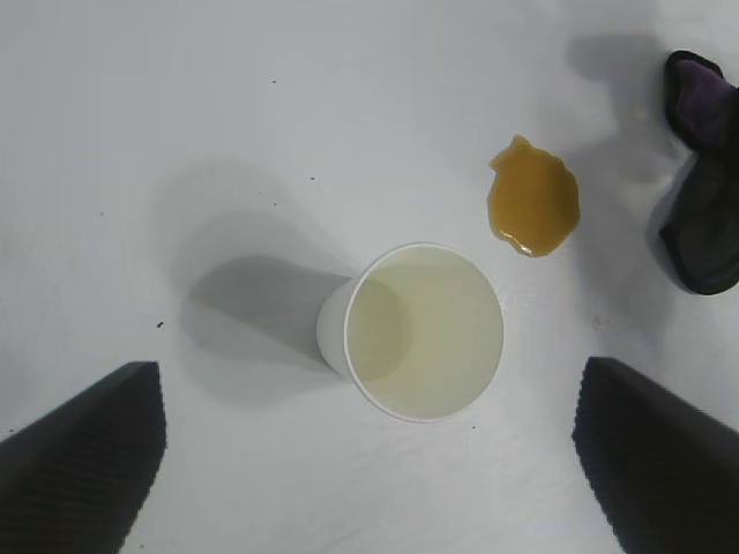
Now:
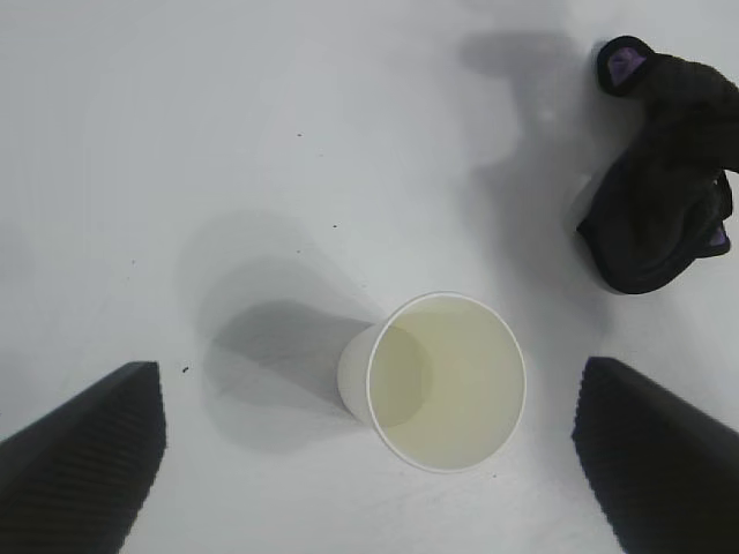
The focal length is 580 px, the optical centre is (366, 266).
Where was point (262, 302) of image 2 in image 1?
[238, 256]
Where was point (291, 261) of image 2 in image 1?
[267, 214]
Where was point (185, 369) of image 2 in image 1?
[159, 324]
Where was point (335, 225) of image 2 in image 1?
[312, 177]
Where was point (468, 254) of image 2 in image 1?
[449, 207]
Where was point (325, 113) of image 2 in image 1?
[300, 59]
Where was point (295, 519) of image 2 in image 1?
[275, 472]
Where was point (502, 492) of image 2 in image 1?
[482, 443]
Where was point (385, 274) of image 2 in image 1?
[364, 227]
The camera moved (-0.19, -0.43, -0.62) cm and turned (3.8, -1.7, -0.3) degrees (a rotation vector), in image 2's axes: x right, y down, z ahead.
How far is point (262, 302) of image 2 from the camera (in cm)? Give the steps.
Same point in image 1: (238, 256)
Lens distortion: small
With the camera's turn undone = (238, 256) rotated by (-3.8, 1.7, 0.3) degrees = (256, 294)
Parallax in y = 294 - 302 = -8 px, too small to triangulate
Depth ≈ 29.2 cm
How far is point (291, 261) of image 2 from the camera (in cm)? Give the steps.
Same point in image 1: (267, 214)
Lens distortion: small
With the camera's turn undone = (267, 214) rotated by (-3.8, 1.7, 0.3) degrees = (285, 252)
Parallax in y = 252 - 261 = -9 px, too small to triangulate
Depth ≈ 29.9 cm
